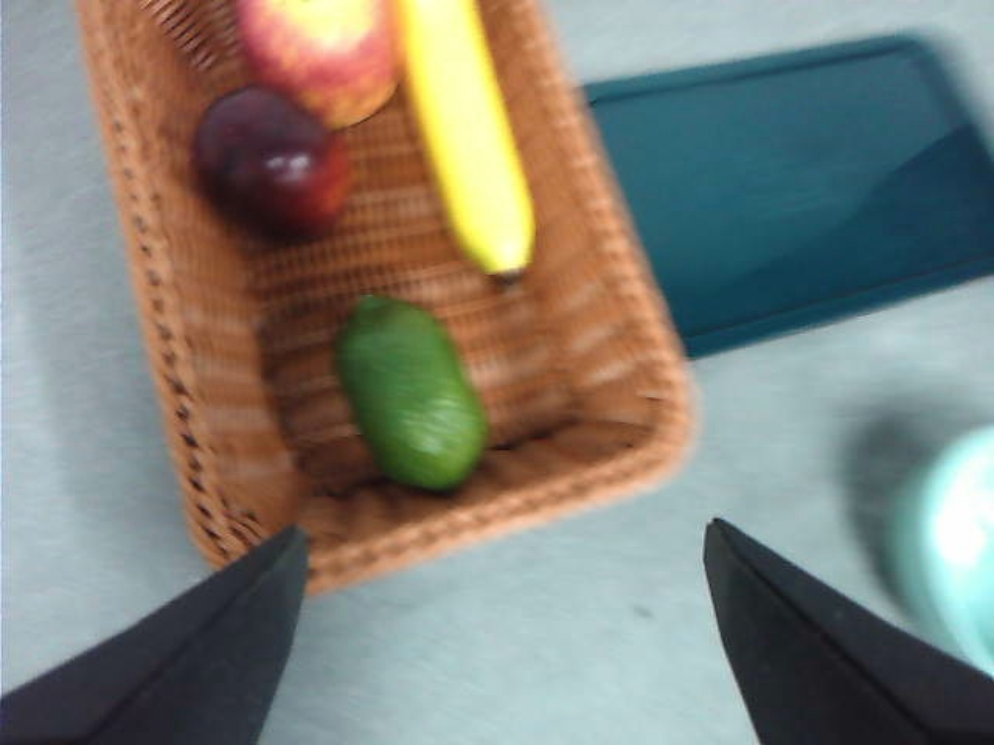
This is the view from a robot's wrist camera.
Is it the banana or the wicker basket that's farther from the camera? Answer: Of the pair the banana and the wicker basket, the one farther out is the banana.
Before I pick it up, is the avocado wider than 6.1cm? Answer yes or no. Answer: no
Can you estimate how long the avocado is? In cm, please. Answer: In real life, the avocado is about 8.5cm long.
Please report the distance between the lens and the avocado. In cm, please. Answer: In camera coordinates, the avocado has a depth of 26.6cm.
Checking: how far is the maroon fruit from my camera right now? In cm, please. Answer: Seen from the camera, the maroon fruit lies at a depth of 27.6cm.
